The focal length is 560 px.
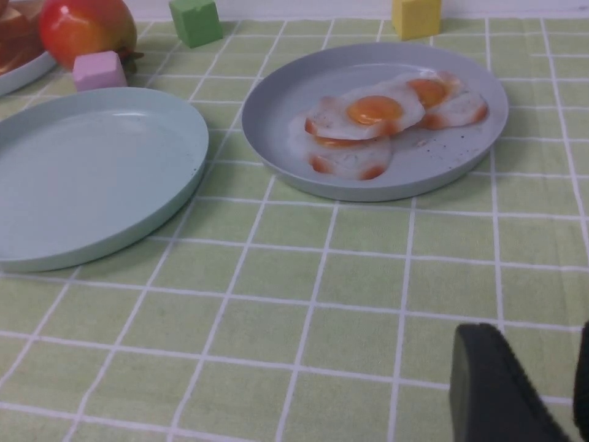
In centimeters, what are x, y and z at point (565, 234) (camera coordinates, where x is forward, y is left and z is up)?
(30.9, -15.2, -0.8)

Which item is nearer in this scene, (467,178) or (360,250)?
(360,250)

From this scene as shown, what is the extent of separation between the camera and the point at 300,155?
38.5 centimetres

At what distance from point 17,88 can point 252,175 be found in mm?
268

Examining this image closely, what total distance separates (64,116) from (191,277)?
21.5 centimetres

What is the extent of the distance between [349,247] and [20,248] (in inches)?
7.97

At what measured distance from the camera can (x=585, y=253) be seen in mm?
297

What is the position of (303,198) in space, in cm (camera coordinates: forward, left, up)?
(35.9, -0.6, 1.4)

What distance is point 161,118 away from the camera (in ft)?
1.437

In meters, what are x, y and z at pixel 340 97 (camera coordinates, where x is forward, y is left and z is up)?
(0.413, -0.034, 0.092)

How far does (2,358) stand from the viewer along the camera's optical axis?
11.59 inches

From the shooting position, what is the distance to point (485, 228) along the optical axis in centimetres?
32.0

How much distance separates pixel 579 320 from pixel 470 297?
5.2 cm

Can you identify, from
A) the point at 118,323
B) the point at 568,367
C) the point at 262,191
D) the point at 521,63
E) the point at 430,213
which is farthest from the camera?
the point at 521,63

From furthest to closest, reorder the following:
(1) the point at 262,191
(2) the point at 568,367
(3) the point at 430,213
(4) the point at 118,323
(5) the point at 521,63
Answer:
(5) the point at 521,63 > (1) the point at 262,191 > (3) the point at 430,213 > (4) the point at 118,323 > (2) the point at 568,367

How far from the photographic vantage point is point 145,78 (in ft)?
1.657

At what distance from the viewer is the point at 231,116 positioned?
443mm

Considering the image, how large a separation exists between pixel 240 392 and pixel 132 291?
9.6 centimetres

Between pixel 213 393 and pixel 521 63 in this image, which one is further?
pixel 521 63

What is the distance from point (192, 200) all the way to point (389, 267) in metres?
0.142

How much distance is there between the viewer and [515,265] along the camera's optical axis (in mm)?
297

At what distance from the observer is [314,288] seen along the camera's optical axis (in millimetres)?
303

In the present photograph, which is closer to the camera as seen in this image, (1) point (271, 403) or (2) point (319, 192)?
(1) point (271, 403)
